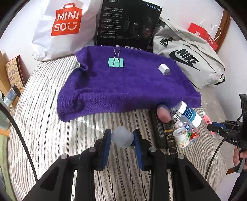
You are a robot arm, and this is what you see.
Estimate depth: the purple towel at <123, 83>. Give it in cm. Digits only.
Answer:
21.6
Roughly how far is the white charger plug at <164, 69> from the pale blue-grey rounded block at <123, 137> in the actual scene, in cm? Digits only.
Answer:
26.2
Find the distance between the green binder clip at <116, 61> and the camera. Give it in cm. Digits only.
Answer:
23.9
hey which is further back, the pale blue-grey rounded block at <123, 137> or the surface at <120, 70>
Answer:
surface at <120, 70>
Camera-to-white charger plug at <164, 69> range, in cm? Digits only.
Answer:
26.5
Of the surface at <70, 45> and the surface at <182, 108>, which is a longer way from the camera?
Answer:
surface at <70, 45>
